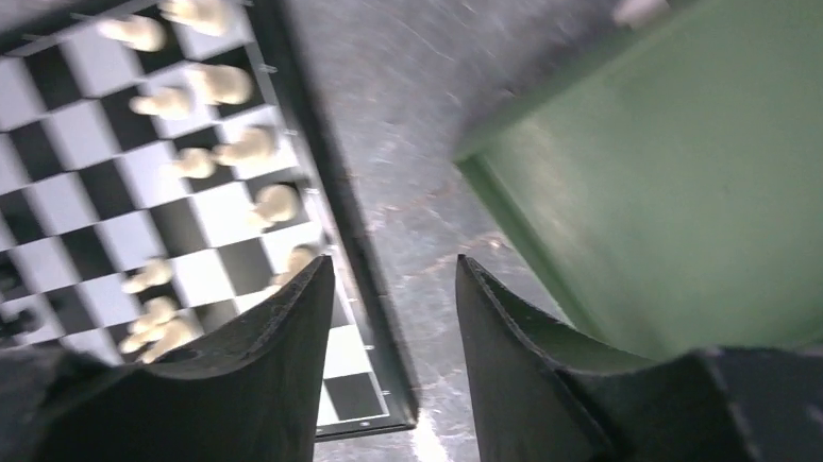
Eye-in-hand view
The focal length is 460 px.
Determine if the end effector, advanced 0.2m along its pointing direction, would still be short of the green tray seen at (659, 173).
No
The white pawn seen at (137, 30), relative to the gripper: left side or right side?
left
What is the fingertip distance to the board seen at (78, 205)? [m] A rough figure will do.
0.21
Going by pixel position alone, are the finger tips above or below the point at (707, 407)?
Above
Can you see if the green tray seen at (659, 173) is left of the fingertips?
No
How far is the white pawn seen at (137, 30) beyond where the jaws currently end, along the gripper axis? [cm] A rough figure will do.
13
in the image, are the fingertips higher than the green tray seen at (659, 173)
No
